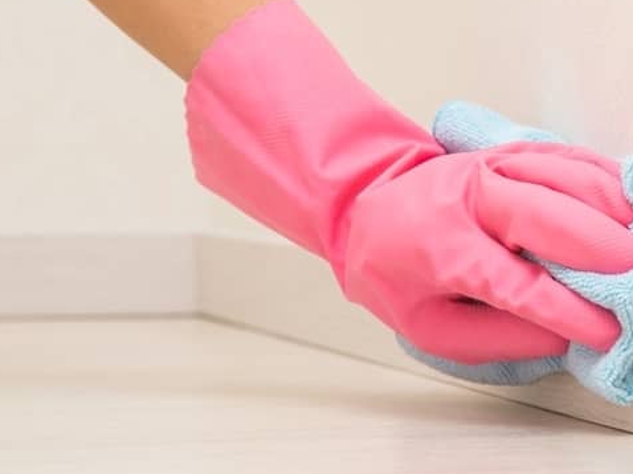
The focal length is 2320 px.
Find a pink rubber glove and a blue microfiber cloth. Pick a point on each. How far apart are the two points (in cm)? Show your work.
Pink rubber glove: at (404, 196), depth ~ 116.2 cm
Blue microfiber cloth: at (588, 285), depth ~ 112.7 cm
Offset in the image plane ~ 10.1 cm
Depth offset = 116.2 - 112.7 = 3.5 cm
Total distance = sqrt(offset in the image plane**2 + depth offset**2) = sqrt(10.1**2 + 3.5**2) = 10.7 cm
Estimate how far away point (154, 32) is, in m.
1.244
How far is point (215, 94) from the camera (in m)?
1.232
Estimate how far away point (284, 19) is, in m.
1.233
